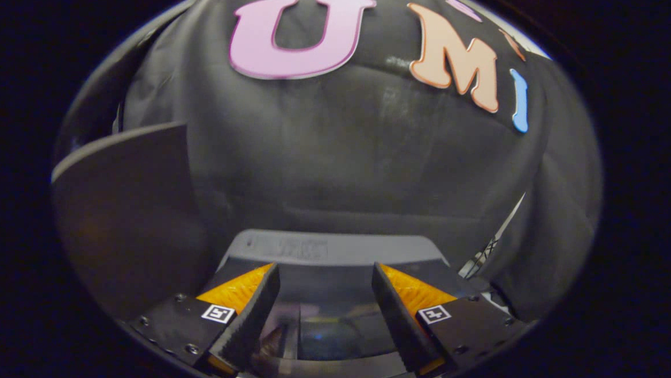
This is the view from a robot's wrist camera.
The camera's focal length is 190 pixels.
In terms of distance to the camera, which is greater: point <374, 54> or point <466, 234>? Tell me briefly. point <466, 234>
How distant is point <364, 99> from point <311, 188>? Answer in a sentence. That's roughly 234mm.
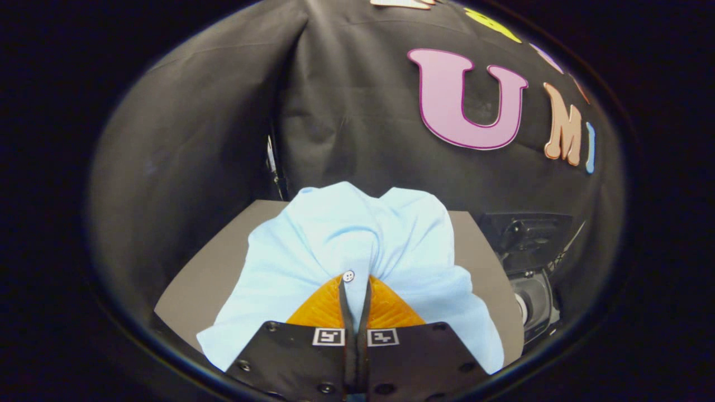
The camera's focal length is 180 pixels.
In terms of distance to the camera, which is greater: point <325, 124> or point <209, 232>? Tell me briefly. point <325, 124>
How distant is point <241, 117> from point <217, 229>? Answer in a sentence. That's roughly 205mm.
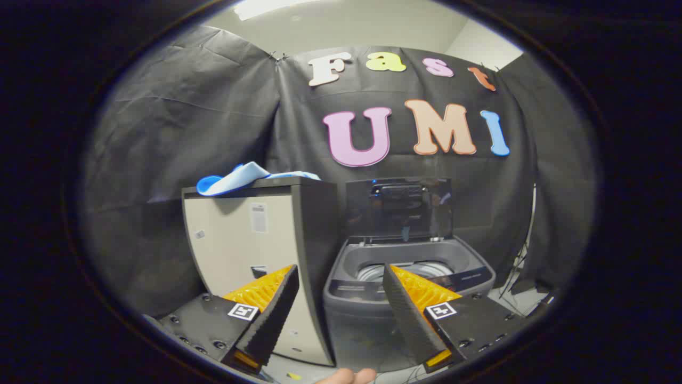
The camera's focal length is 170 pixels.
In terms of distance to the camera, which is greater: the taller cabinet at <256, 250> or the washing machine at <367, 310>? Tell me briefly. the taller cabinet
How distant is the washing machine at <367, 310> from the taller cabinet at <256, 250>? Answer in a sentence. That's roughly 235mm.
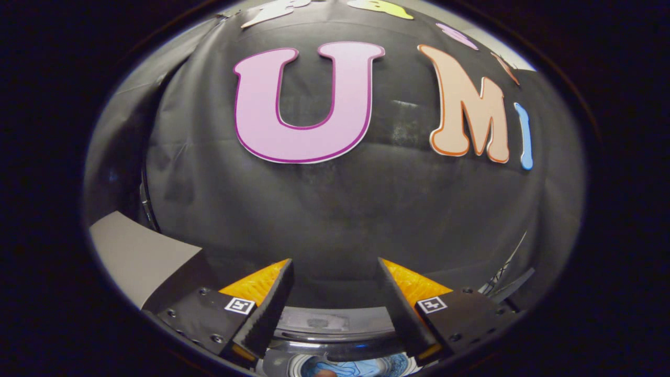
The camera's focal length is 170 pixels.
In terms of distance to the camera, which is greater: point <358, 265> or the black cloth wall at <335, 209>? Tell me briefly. point <358, 265>
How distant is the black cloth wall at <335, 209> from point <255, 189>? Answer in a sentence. That's roughly 114mm.
